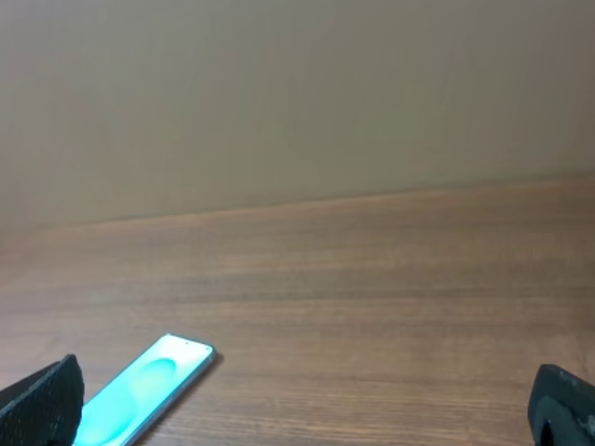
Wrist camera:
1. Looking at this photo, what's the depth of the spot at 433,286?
16.6 inches
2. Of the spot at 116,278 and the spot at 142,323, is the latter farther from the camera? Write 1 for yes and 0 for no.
0
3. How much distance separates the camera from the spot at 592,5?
18.6 inches
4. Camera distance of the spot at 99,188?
29.1 inches
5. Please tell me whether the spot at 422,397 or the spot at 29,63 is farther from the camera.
The spot at 29,63
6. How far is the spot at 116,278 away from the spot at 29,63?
13.7 inches
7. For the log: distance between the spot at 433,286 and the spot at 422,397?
5.1 inches
